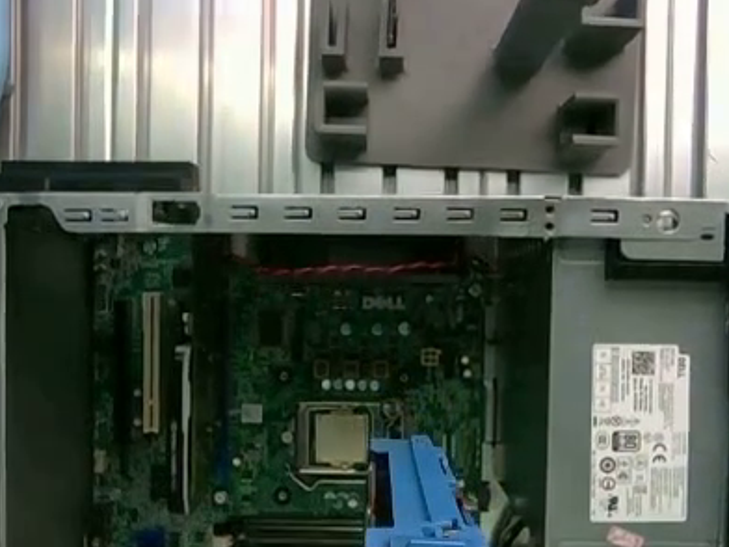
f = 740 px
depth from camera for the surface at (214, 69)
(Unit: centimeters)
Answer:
Approximately 47.7 cm.
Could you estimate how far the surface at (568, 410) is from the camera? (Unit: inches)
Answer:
About 12.4 in.
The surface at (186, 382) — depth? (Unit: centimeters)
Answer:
Its depth is about 38.7 cm.
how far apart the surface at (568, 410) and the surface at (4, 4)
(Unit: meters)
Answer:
They're about 0.389 m apart.
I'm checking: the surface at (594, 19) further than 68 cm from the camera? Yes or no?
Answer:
No
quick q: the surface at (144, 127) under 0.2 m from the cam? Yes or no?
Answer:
No
